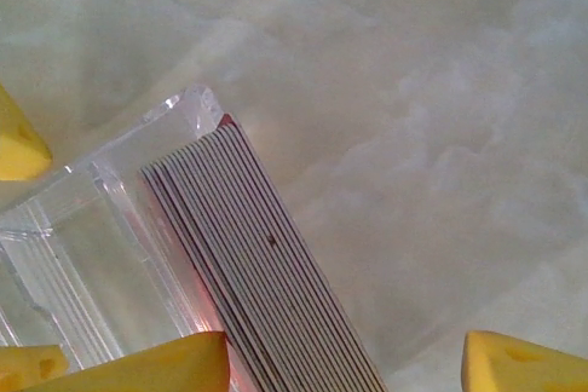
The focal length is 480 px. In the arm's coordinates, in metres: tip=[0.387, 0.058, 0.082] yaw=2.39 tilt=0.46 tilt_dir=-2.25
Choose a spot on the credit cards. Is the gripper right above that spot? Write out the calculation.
Credit cards: at (271, 304)
Spot straight below the gripper: (347, 355)
Error right in the picture ≈ -0.013 m
Error up in the picture ≈ 0.012 m
Picture right, in the arm's axes = (cos(yaw), sin(yaw)) = (cos(2.39), sin(2.39)) = (-0.731, 0.683)
Picture up, in the arm's axes = (-sin(yaw), cos(yaw)) = (-0.683, -0.731)
Move = error right × picture right + error up × picture up = -0.013 × (-0.731, 0.683) + 0.012 × (-0.683, -0.731) = (0.001, -0.018) m
New position = tip + move = (0.387, 0.058) + (0.001, -0.018) = (0.388, 0.040) m
Length of the move = √(0.001² + (-0.018)²) = 0.018 m
Lined up (within 0.02 m)? 0.018 < 0.02, so yes
